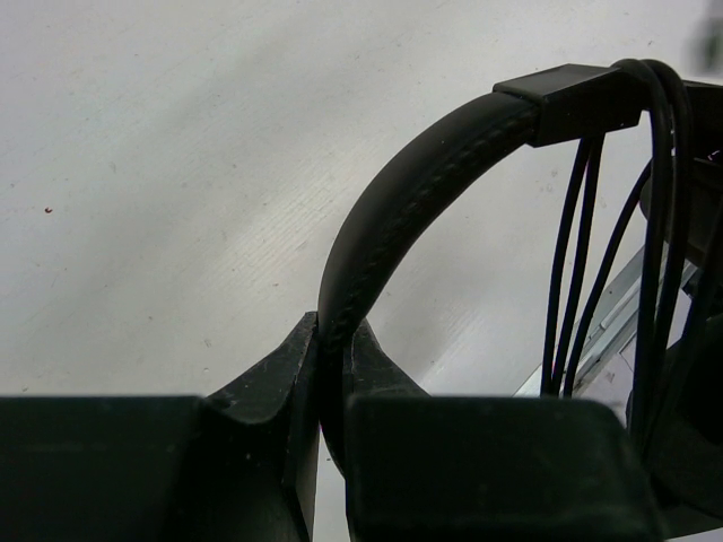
1. Quick one: depth of the spot at pixel (511, 34)? No need to be exact.
It's about 407 millimetres away.
2. Which one is closer up, the spot at pixel (654, 124) or the spot at pixel (611, 291)?
Going with the spot at pixel (654, 124).
3. How far away does the spot at pixel (57, 59) sit from the point where this was shot? No need to be exact.
It's 333 millimetres away.
4. Compute the depth of the spot at pixel (25, 76) in camera coordinates. No need to be exact.
328 millimetres.
5. Who's farther from the camera here, the spot at pixel (212, 171) or the spot at pixel (427, 210)?
The spot at pixel (212, 171) sits farther back.
